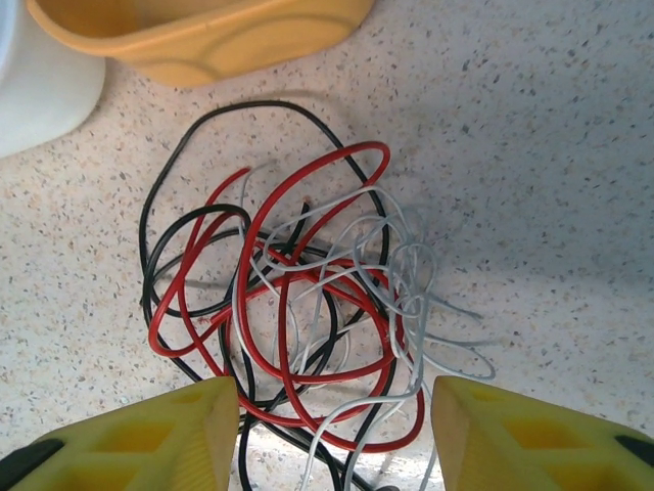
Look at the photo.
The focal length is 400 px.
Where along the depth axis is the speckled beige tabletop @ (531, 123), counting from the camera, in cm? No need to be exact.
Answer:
19 cm
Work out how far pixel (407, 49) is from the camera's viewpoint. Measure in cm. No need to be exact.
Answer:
20 cm
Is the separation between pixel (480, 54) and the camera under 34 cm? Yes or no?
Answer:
yes
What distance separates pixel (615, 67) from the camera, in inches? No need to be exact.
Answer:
7 in
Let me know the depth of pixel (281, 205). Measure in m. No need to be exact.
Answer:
0.21 m
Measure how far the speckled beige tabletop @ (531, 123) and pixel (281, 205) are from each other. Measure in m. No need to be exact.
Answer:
0.13 m
